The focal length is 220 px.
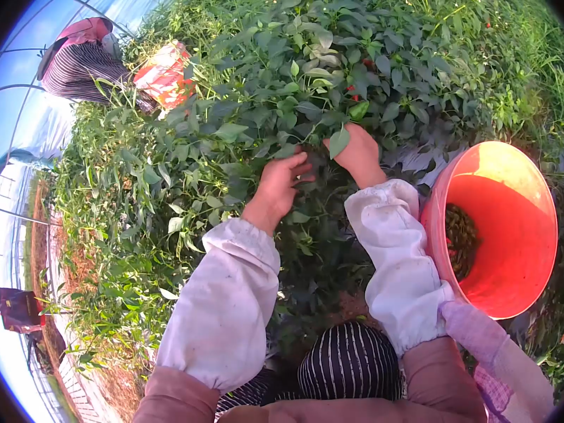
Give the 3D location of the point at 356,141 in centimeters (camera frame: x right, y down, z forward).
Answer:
(12.1, -11.6, 32.7)

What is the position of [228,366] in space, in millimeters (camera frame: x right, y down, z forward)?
(-65, 183, 202)

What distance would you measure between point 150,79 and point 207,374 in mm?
1095

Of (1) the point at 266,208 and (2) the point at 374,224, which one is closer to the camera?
(2) the point at 374,224

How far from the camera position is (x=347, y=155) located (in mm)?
336

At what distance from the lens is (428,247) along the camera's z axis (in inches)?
10.86

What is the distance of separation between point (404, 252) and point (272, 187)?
0.22 meters

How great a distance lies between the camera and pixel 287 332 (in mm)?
536

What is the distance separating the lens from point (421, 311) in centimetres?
20.5

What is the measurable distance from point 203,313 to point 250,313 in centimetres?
6.6

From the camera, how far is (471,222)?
18.58 inches

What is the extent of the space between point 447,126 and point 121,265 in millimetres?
897

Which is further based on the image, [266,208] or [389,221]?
[266,208]

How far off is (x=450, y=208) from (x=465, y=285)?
237mm

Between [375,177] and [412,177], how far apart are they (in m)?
0.32

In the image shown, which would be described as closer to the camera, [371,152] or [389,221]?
[389,221]

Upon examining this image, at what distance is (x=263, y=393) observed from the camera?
14.47 inches

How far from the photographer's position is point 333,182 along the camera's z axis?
0.43m

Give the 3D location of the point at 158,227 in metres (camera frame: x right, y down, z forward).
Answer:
(-0.351, 0.044, 0.542)

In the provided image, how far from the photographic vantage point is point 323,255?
0.40 meters

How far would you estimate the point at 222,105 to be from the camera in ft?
1.07
